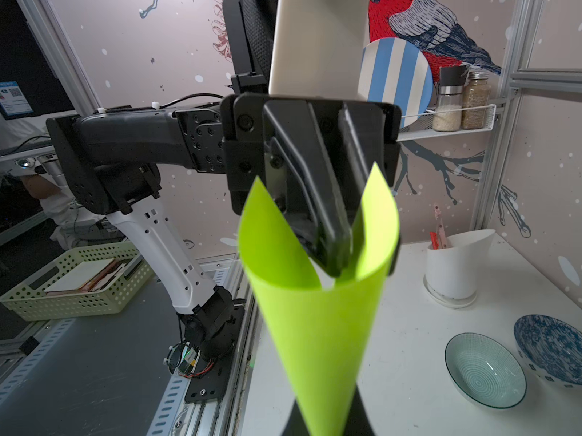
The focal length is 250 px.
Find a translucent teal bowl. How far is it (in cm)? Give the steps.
Location: (486, 373)
Edges: (462, 394), (506, 349)
Size in the image = √((506 − 462)² + (394 − 349)²) = 63 px
Real size ≈ 10.7 cm
Depth = focal length × real size ÷ size in the image = 250 × 10.7 ÷ 63 = 42.5 cm
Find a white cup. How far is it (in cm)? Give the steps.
Location: (454, 264)
Edges: (442, 304), (463, 232)
Size in the image = √((463 − 442)² + (304 − 232)²) = 75 px
Real size ≈ 16.3 cm
Depth = focal length × real size ÷ size in the image = 250 × 16.3 ÷ 75 = 54.3 cm
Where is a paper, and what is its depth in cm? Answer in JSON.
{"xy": [323, 355], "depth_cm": 4.5}
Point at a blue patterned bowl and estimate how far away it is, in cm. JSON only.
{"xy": [559, 353], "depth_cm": 44.1}
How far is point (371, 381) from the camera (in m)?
0.45
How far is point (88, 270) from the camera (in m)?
0.75
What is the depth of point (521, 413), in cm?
38.7
